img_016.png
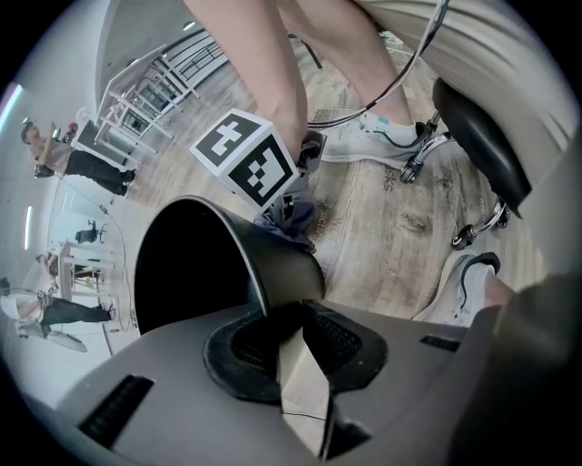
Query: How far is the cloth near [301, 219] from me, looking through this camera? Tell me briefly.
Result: I'd say 296 millimeters.
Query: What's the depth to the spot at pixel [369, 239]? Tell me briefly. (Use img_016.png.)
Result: Somewhere near 280 millimeters.
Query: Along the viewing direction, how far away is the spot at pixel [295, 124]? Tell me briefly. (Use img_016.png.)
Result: That's 135 millimeters.
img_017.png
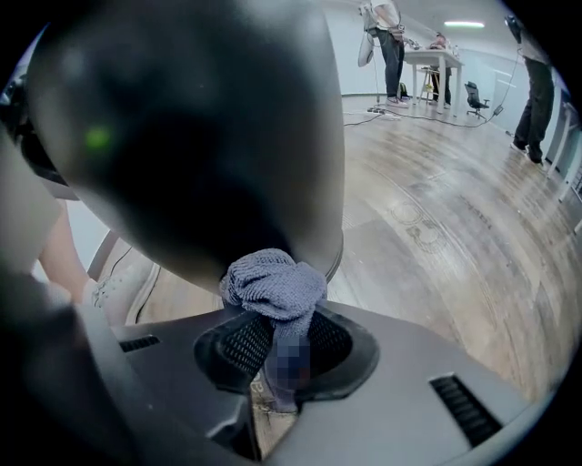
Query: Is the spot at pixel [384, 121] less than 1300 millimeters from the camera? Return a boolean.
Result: true
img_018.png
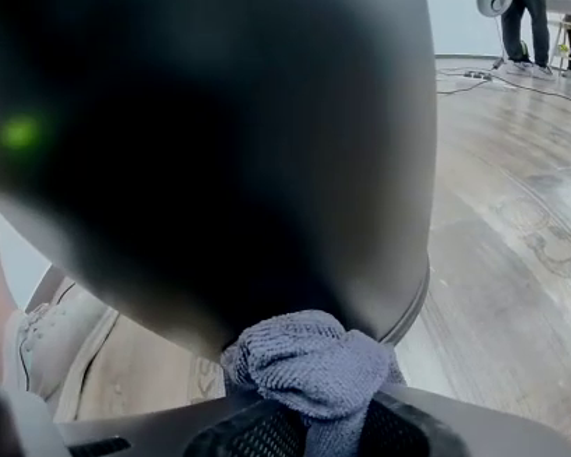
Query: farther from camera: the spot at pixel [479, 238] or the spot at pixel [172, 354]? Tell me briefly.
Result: Probably the spot at pixel [172, 354].
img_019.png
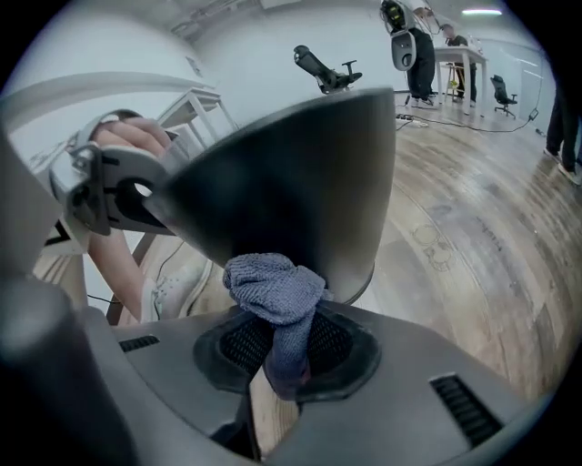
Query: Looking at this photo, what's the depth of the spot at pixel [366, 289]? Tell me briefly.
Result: The spot at pixel [366, 289] sits about 200 millimeters away.
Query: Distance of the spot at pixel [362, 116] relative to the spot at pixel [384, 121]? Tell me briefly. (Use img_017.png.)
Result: About 208 millimeters apart.
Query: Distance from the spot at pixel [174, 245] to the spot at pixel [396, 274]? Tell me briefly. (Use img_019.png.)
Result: Close to 697 millimeters.
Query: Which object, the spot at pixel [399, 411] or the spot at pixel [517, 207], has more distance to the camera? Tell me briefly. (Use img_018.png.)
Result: Looks like the spot at pixel [517, 207].
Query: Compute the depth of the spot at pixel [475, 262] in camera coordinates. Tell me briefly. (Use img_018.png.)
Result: Approximately 122 millimeters.
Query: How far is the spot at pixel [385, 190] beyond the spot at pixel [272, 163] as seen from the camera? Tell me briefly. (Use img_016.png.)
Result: Estimated 171 millimeters.
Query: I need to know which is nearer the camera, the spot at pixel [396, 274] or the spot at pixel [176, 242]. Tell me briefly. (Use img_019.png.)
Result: The nearer one is the spot at pixel [396, 274].
